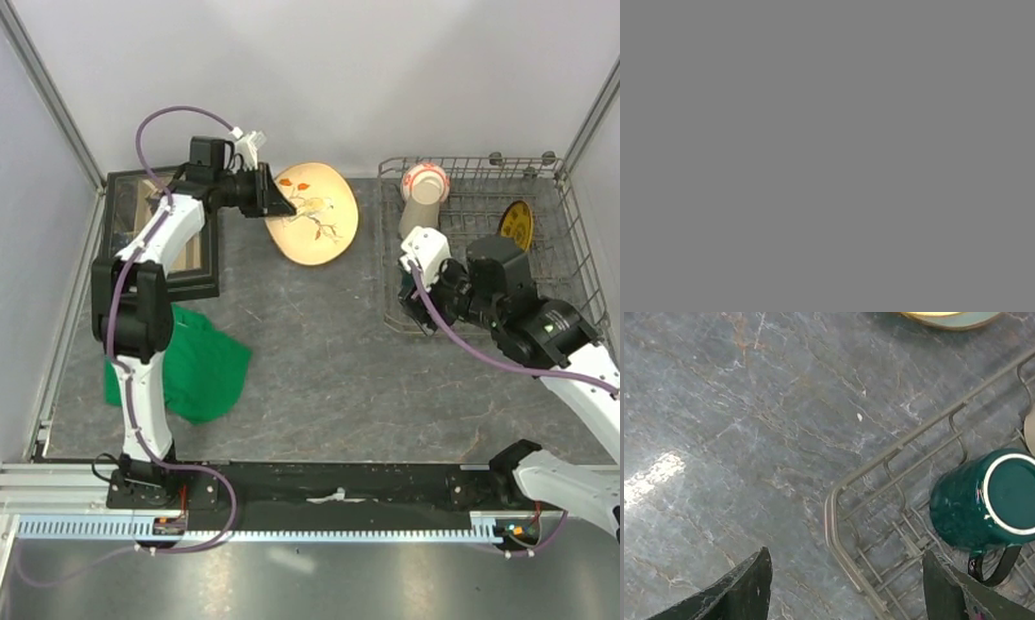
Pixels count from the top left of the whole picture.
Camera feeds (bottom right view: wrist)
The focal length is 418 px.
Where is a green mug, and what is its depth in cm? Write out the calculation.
Position in the image: (993, 498)
Edges: (955, 469), (1028, 542)
Size in pixels = sqrt((1028 - 955)**2 + (542 - 469)**2) = 103 px
True size ~ 8.9 cm
Depth = focal length * true size / size in pixels = 418 * 8.9 / 103 = 36.1 cm
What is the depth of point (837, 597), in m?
0.393
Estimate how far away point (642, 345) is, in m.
0.384
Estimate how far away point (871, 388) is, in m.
0.431
